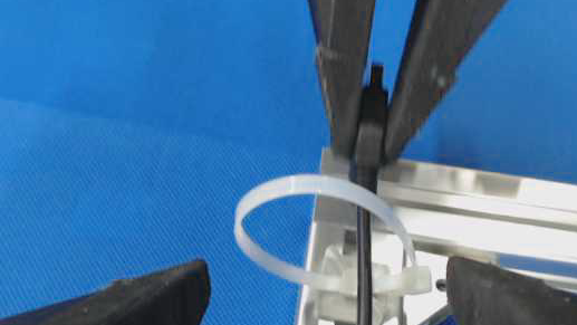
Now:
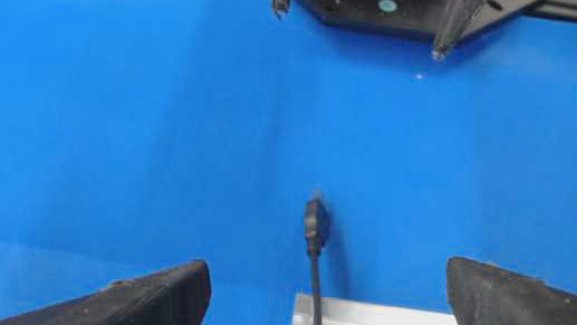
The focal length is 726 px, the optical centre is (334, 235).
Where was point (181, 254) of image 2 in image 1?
[173, 106]
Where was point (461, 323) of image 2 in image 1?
on the gripper
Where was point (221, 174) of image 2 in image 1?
[227, 12]
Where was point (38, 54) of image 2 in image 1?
out of view
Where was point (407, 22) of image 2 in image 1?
out of view
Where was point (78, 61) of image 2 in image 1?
out of view
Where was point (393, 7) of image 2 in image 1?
out of view
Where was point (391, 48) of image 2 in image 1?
out of view
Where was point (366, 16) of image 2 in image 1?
out of view
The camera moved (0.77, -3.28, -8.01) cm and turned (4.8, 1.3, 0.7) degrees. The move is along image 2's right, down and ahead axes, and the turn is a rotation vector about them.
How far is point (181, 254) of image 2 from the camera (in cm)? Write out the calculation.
Match in image 1: (173, 106)
Lens distortion: small
Without the rotation = (173, 106) rotated by (-4.8, -1.3, -0.7) degrees = (156, 170)
Disparity in y = 170 - 254 = -84 px
Pixels from centre = 170 - 235 = -65 px
Depth = (focal length * move down - pixels from centre * move ahead) / disparity = (726 * (-3.28) - (-65) * (-8.01)) / (-84) = (-2381.28 - 520.65) / (-84) = -2901.93 / (-84) = 34.5 cm
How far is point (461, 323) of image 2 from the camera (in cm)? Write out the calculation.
Match in image 1: it moves with the camera, so can't triangulate
Depth: about 14.6 cm
